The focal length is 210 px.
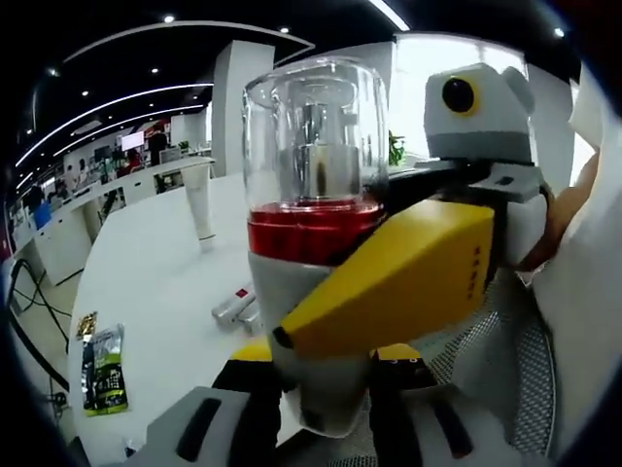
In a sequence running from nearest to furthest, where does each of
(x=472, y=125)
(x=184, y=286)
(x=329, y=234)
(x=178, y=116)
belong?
1. (x=329, y=234)
2. (x=472, y=125)
3. (x=184, y=286)
4. (x=178, y=116)

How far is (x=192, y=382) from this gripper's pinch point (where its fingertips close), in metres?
0.188

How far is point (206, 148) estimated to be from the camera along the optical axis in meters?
3.771

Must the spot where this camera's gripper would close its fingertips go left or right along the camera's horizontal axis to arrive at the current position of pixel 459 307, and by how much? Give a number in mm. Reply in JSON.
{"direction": "right", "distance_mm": 33}

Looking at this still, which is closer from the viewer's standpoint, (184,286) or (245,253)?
(184,286)

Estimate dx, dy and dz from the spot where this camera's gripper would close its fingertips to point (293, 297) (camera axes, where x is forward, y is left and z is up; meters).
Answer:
(-0.069, 0.005, 0.036)

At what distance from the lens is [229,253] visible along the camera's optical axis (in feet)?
1.320

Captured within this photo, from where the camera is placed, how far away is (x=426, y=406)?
0.142 feet

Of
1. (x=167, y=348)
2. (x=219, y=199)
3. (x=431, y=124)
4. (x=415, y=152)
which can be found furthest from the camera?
(x=415, y=152)

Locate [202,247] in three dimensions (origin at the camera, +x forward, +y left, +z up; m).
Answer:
(0.397, 0.258, -0.004)

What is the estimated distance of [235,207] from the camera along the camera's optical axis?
2.063ft

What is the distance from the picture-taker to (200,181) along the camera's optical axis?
1.099 feet

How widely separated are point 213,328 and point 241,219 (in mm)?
369

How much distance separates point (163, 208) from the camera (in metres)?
0.632

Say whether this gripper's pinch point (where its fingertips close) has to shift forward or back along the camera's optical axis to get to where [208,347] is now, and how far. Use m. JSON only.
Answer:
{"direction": "forward", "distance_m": 0.089}

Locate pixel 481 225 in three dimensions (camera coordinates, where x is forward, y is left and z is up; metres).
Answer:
(0.032, -0.032, 0.004)

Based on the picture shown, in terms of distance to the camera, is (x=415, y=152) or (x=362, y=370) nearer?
(x=362, y=370)

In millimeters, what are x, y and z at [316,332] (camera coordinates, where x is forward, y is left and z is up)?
(36, 1, -16)

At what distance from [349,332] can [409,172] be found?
93 mm

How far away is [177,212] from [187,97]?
5.603 meters

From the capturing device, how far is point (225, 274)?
343mm

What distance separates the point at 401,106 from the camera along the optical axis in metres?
1.956

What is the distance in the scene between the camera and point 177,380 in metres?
0.161

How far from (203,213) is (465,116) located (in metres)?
0.428

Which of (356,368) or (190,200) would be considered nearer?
(356,368)

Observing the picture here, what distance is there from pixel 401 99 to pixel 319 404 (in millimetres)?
2811

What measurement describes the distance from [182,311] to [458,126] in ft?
1.251
